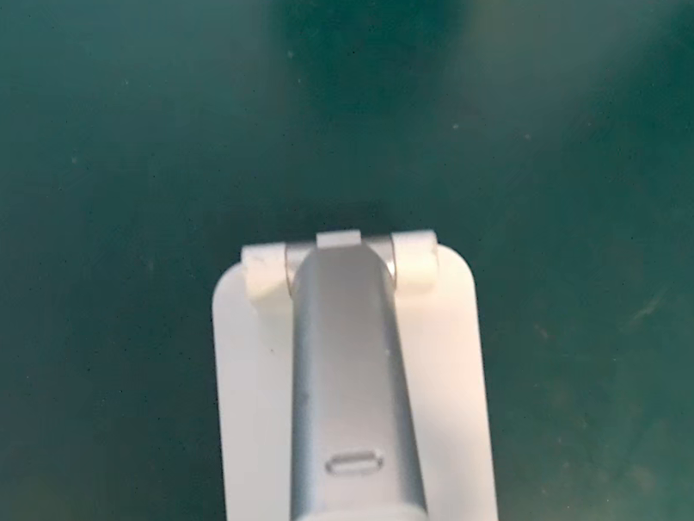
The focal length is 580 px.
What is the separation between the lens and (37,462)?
14.7 cm

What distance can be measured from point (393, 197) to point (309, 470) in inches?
3.38

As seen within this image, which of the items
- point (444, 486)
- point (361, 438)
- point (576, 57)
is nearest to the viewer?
point (361, 438)

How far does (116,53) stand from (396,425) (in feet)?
0.423

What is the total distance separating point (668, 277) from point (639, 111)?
4.4 centimetres

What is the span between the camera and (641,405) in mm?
145

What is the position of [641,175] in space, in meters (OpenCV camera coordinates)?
(0.082, -0.021, 0.159)

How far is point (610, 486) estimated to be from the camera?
0.461 feet

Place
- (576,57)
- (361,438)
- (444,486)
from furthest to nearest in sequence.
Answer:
(576,57) → (444,486) → (361,438)

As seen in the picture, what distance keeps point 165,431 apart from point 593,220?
126mm

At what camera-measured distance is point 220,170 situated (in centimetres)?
16.3

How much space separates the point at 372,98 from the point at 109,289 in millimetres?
85

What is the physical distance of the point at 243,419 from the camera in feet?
0.476

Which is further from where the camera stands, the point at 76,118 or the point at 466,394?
the point at 76,118

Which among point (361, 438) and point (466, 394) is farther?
point (466, 394)

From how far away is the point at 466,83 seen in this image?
0.167 m

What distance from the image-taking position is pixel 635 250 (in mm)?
155

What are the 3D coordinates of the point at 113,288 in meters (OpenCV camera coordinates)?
(-0.061, 0.008, 0.157)

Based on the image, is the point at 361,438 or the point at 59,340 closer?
the point at 361,438

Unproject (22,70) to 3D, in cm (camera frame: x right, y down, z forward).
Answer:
(-8.6, -4.6, 17.1)

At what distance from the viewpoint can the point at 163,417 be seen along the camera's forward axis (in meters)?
0.149

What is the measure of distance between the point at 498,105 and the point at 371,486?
0.113 m

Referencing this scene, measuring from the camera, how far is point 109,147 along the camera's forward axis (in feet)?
0.543
